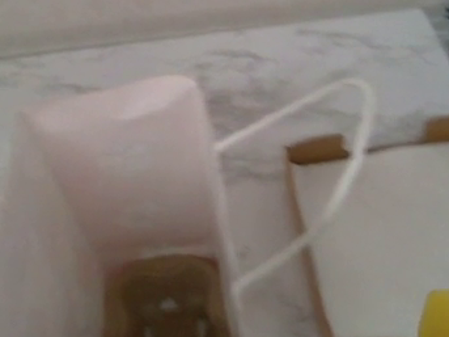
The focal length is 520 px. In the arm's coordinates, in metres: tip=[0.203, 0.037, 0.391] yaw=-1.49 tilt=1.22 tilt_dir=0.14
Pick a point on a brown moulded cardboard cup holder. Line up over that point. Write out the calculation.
Brown moulded cardboard cup holder: pixel (162, 314)
Going straight down, the gripper lands: below the image
Offset right in the image ≈ -0.069 m
Offset up in the image ≈ 0.163 m
Image right, in the arm's axes = (cos(yaw), sin(yaw)) = (cos(-1.49), sin(-1.49)) = (0.081, -0.997)
Image up, in the arm's axes = (-sin(yaw), cos(yaw)) = (0.997, 0.081)
Move = offset right × image right + offset up × image up = -0.069 × (0.081, -0.997) + 0.163 × (0.997, 0.081) = (0.157, 0.082) m
New position = tip + move = (0.203, 0.037) + (0.157, 0.082) = (0.360, 0.119) m
Length of the move = √(0.157² + 0.082²) = 0.177 m
Lined up to begin with (within 0.02 m)? 0.177 ≥ 0.02, so no
